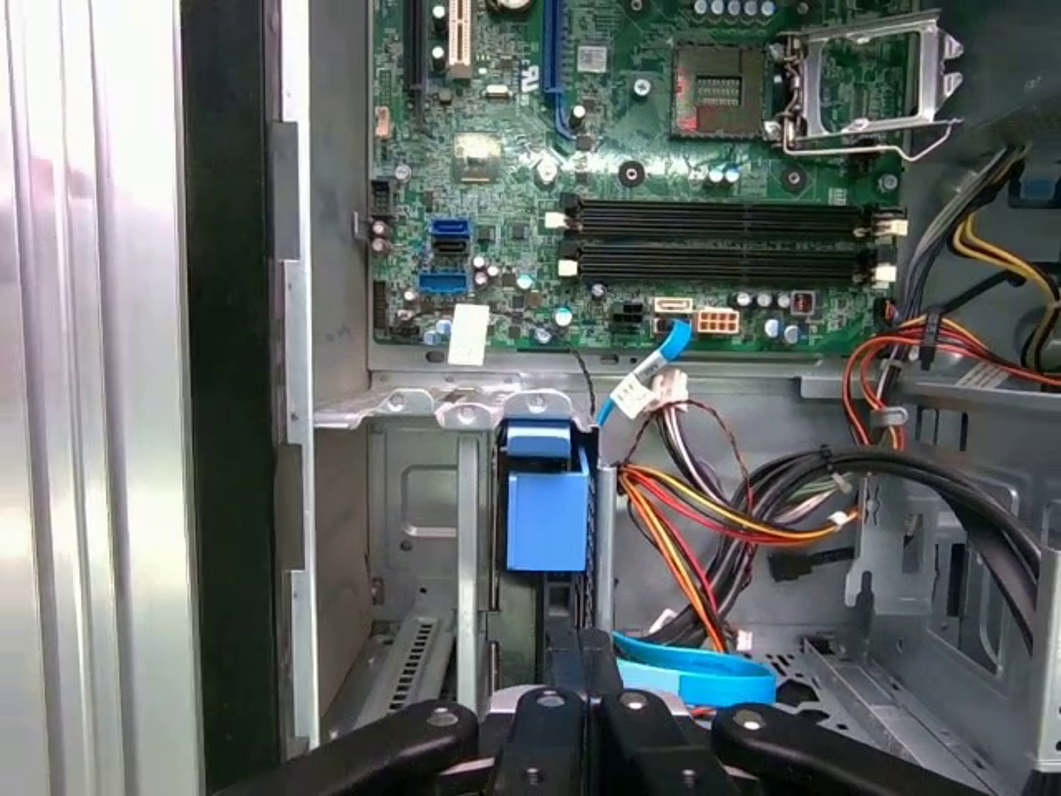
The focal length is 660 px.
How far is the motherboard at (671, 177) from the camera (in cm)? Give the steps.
Real span ≈ 24.1 cm
Edges: (373, 177), (901, 177)
Span in pixels = 901 − 373 = 528 px
Depth = focal length × real span ÷ span in pixels = 660 × 24.1 ÷ 528 = 30.1 cm
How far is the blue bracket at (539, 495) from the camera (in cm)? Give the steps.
Real span ≈ 2.1 cm
Edges: (508, 495), (589, 496)
Span in pixels = √((589 − 508)² + (496 − 495)²) = 81 px
Depth = focal length × real span ÷ span in pixels = 660 × 2.1 ÷ 81 = 17.1 cm
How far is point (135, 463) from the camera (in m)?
0.331
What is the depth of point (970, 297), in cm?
31.2
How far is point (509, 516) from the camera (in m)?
0.170
